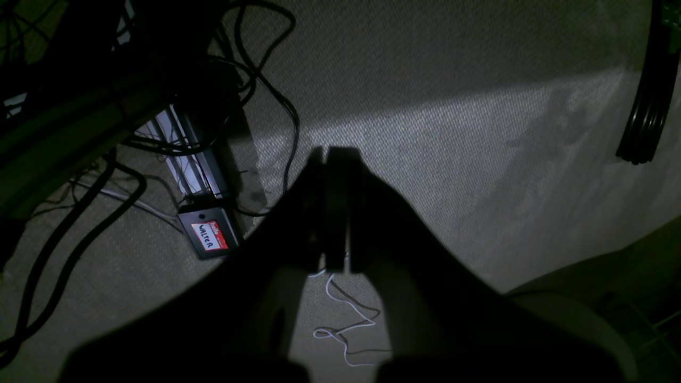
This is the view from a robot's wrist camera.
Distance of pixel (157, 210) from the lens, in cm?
65.5 centimetres

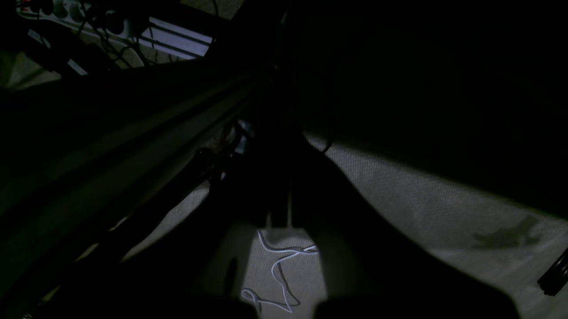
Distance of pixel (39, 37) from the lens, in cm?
55.9 centimetres

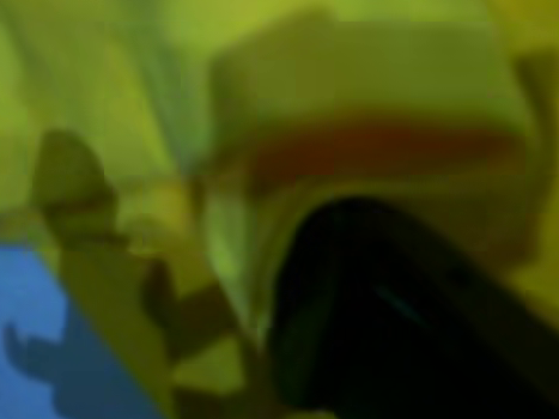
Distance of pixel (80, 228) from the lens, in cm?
17.5 centimetres

